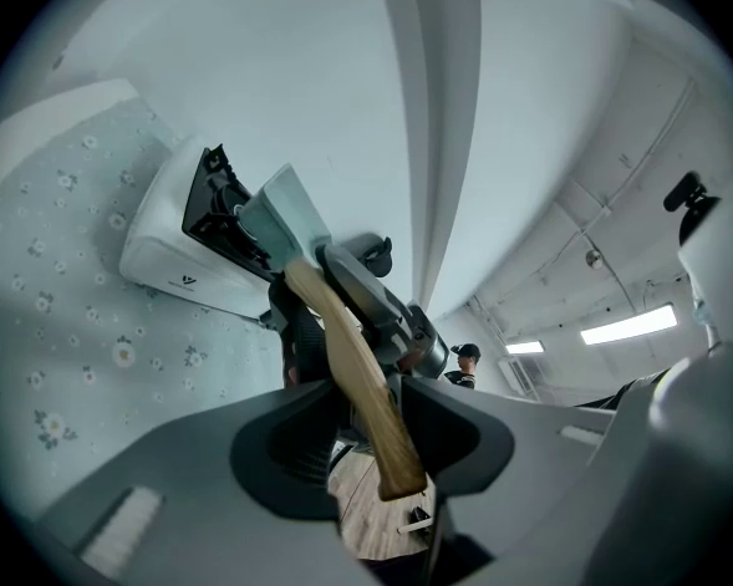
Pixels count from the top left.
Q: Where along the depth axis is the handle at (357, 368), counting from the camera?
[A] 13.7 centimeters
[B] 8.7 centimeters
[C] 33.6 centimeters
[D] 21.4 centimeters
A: [B]
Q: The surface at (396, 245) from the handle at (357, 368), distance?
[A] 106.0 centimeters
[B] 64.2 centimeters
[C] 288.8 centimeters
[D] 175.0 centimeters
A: [A]
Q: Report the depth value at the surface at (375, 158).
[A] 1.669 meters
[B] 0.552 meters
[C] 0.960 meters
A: [B]
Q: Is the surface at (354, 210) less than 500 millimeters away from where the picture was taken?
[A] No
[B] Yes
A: [A]
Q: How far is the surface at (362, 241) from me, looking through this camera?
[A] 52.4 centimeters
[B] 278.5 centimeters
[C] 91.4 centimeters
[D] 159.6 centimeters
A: [C]
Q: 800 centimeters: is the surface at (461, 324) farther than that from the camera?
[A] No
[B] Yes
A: [A]
